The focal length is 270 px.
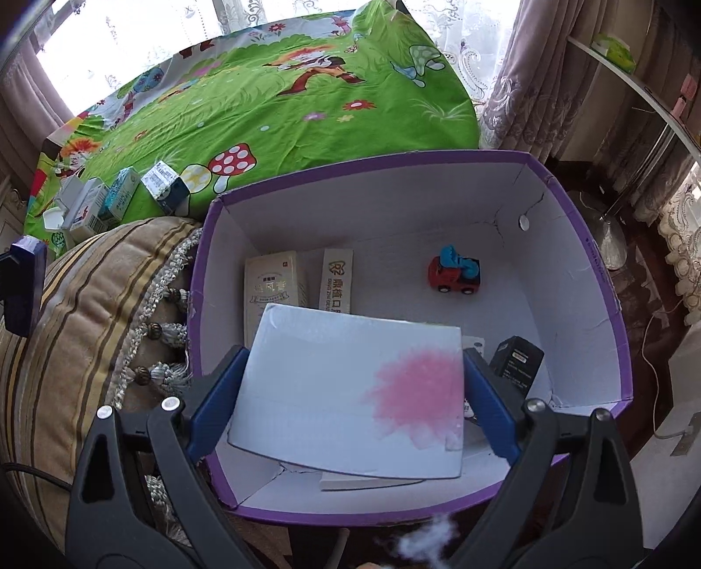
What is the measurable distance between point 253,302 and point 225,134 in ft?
0.66

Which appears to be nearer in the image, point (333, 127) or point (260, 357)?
point (260, 357)

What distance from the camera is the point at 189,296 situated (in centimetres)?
16.1

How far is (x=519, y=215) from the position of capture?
0.827 ft

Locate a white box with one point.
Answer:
(351, 385)

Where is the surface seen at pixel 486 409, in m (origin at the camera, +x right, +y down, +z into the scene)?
(0.047, 0.048, 0.078)

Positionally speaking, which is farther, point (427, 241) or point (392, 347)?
point (427, 241)

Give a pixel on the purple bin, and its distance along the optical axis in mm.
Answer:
[583,245], 166 mm

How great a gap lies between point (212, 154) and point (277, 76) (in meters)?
0.20

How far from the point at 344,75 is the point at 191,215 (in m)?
0.28

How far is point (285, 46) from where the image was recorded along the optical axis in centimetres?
43.0

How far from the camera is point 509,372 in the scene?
7.59 inches

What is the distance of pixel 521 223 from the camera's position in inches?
9.95

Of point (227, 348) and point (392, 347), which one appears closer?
point (392, 347)

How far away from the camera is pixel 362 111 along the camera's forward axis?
0.830ft

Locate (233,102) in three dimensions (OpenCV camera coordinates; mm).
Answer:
(-176, -247, 306)

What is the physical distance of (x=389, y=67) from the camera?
0.28 meters

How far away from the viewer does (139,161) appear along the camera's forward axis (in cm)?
27.6

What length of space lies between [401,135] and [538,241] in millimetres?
174
